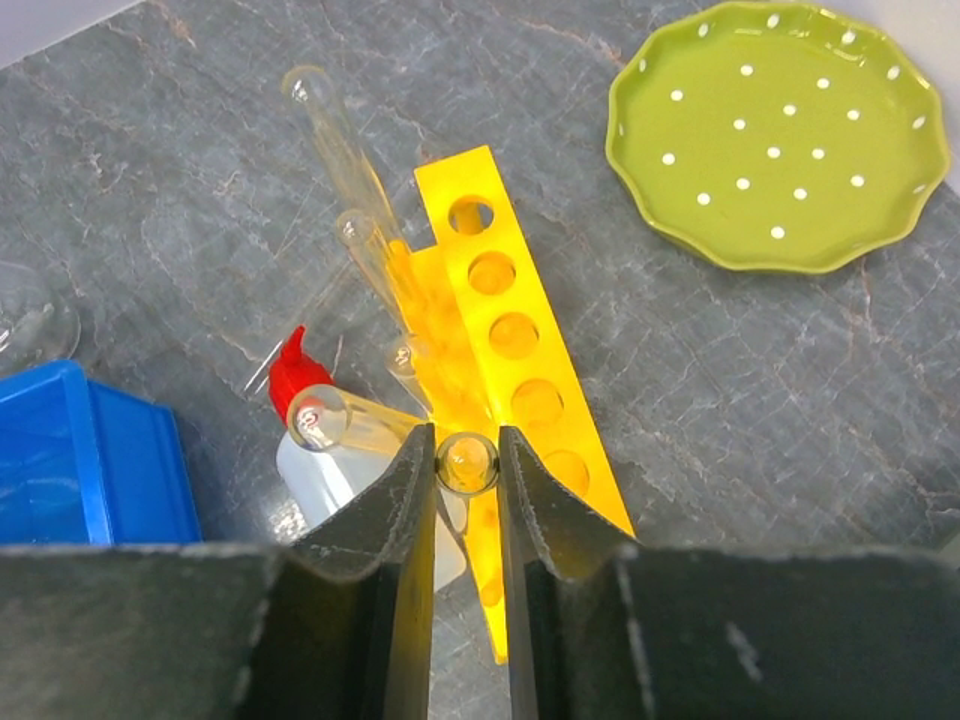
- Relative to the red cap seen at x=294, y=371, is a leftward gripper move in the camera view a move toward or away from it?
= toward
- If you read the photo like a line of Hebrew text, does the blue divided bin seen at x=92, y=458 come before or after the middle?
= after
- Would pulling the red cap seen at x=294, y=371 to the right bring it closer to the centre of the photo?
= yes
